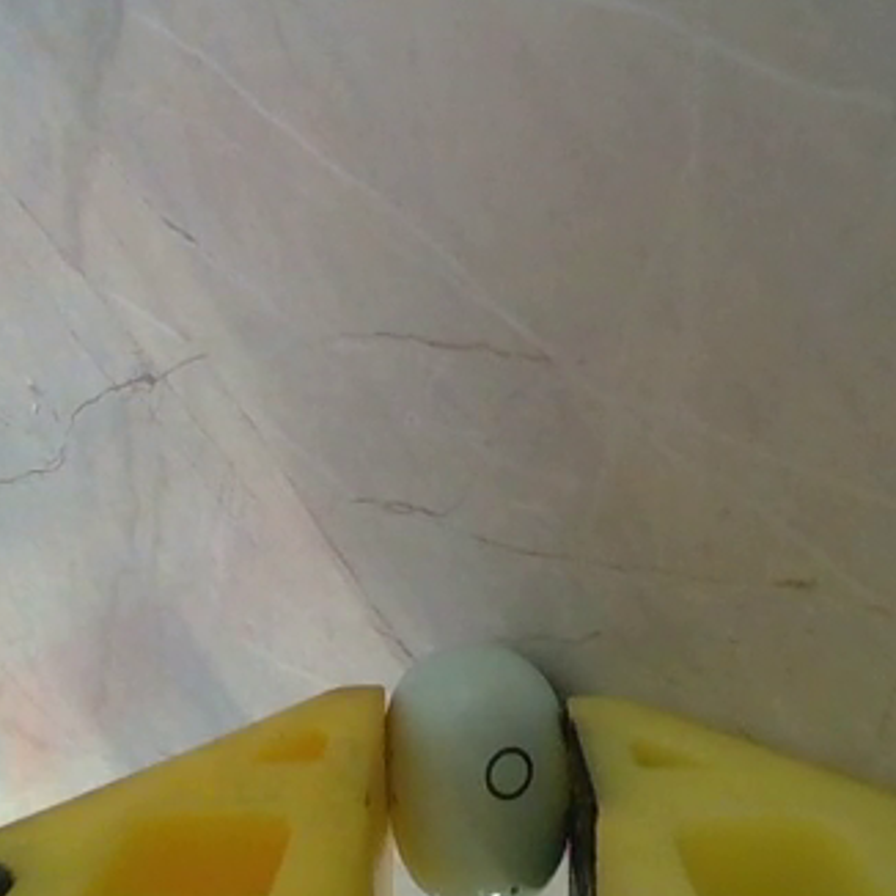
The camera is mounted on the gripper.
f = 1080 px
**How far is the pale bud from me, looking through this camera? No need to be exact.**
It's roughly 8 cm from the lens.

